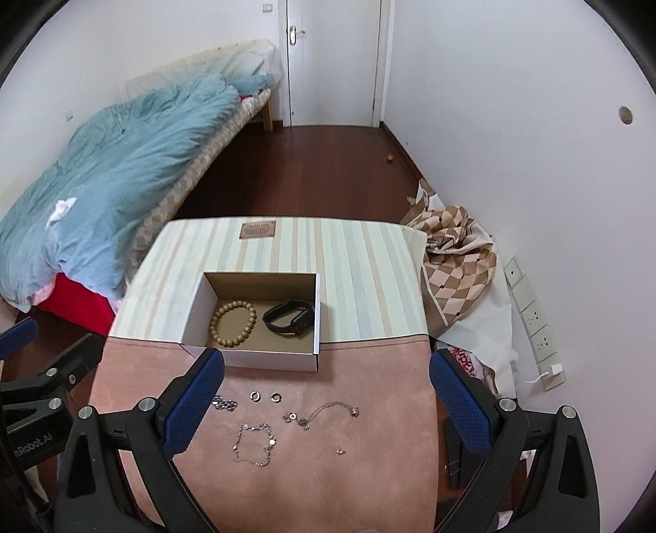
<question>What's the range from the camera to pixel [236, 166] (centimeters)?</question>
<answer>161.1 cm</answer>
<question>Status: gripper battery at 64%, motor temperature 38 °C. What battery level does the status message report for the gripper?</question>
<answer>64%</answer>
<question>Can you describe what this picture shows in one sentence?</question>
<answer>Robot grippers reach towards a table holding an open box and several pieces of jewellery, with a blue-covered bed and a white door in the background.</answer>
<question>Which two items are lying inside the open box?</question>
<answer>A beaded bracelet and a black wristband</answer>
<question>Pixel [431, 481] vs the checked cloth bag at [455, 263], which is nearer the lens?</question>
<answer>pixel [431, 481]</answer>
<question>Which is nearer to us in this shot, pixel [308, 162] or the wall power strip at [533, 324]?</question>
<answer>the wall power strip at [533, 324]</answer>
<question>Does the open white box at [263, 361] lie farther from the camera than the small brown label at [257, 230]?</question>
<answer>no</answer>
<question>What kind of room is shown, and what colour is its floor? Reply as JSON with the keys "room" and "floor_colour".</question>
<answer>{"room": "bedroom", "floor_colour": "dark reddish brown"}</answer>
